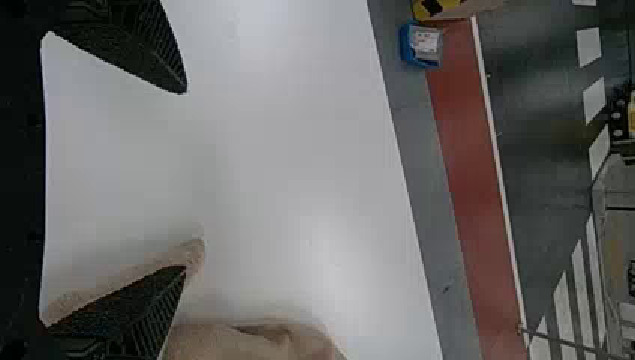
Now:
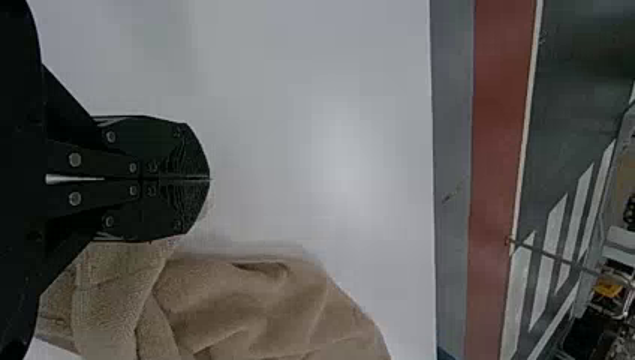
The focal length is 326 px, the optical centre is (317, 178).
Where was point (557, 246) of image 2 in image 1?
[574, 332]
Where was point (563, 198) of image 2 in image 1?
[563, 277]
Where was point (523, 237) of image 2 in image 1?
[534, 325]
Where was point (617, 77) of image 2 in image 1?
[575, 155]
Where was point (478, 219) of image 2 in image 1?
[482, 309]
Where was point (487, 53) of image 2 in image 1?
[453, 147]
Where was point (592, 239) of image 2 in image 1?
[606, 320]
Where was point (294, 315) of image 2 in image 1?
out of view
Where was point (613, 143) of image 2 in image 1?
[591, 216]
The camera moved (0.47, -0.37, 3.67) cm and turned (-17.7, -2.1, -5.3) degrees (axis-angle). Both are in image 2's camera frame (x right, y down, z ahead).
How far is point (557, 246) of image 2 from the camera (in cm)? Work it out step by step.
In image 1: (574, 332)
Lens distortion: small
Without the rotation = (574, 332) rotated by (17.7, 2.1, 5.3) degrees = (557, 245)
Disparity in y = 245 − 246 = -1 px, too small to triangulate
Depth ≈ 459.0 cm
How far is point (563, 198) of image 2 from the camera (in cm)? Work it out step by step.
In image 1: (563, 277)
Lens distortion: small
Without the rotation = (563, 277) rotated by (17.7, 2.1, 5.3) degrees = (563, 197)
Disparity in y = 197 − 198 = -1 px, too small to triangulate
Depth ≈ 412.4 cm
